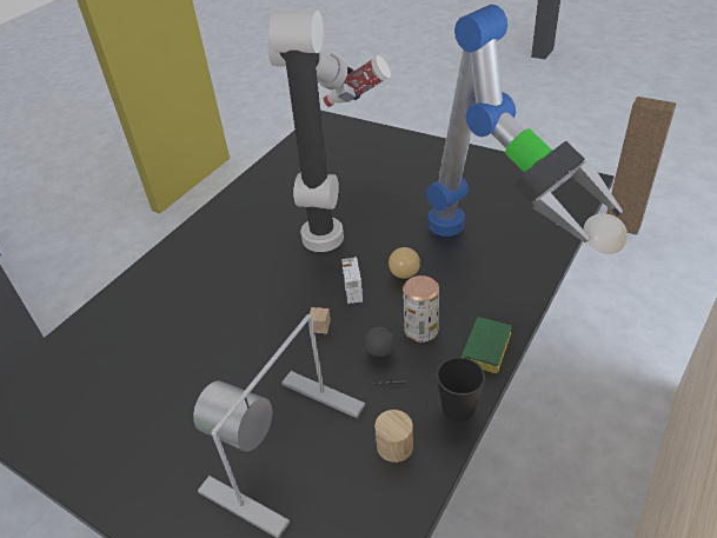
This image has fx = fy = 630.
Work out how far the cup near (459, 380) is from the camera's viewpoint. [meters] Just the number. 1.11
What's the distance from my viewpoint to the cube near (320, 319)? [meters] Just the number. 1.25
For the log: distance between the cup near (459, 380) and the cube near (320, 319)? [meters] Just the number. 0.30
What is the Euclidean distance between the spot at (409, 253) and the spot at (158, 4)? [meters] Just the number. 1.70
